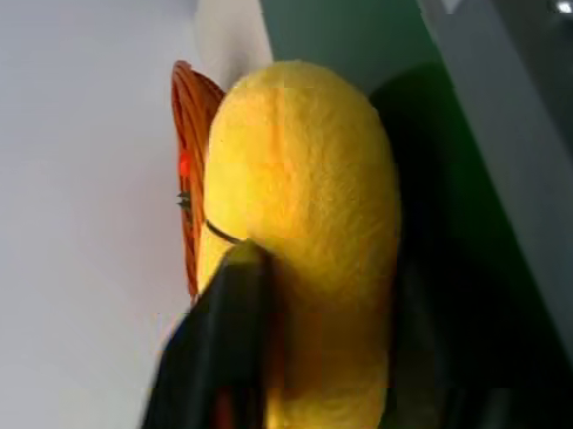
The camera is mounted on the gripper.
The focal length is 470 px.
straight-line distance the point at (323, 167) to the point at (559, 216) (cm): 4
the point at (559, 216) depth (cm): 6
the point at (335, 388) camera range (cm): 8
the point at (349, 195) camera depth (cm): 8
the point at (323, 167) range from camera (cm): 8
